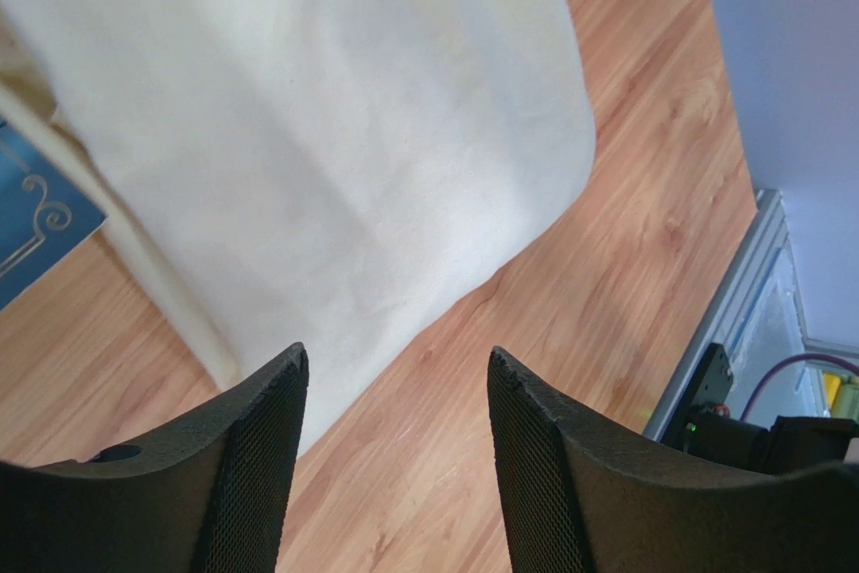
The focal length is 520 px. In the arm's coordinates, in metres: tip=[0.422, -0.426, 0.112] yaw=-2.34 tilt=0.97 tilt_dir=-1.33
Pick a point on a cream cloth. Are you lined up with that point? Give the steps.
Cream cloth: at (340, 144)
Going straight down, the gripper lands at: (299, 328)
Gap right in the image ~ 0.012 m
Gap up in the image ~ 0.069 m
Image right, in the arm's axes = (cos(yaw), sin(yaw)) = (cos(-2.34), sin(-2.34)) = (-0.696, -0.718)
Image up, in the arm's axes = (-sin(yaw), cos(yaw)) = (0.718, -0.696)
Move = gap right * image right + gap up * image up = 0.012 * (-0.696, -0.718) + 0.069 * (0.718, -0.696) = (0.041, -0.057) m
Target = tip + move = (0.422, -0.426) + (0.041, -0.057) = (0.463, -0.483) m
Distance to move = sqrt(0.041**2 + (-0.057)**2) = 0.070 m
Lined up (within 0.02 m)? 0.070 >= 0.02, so no
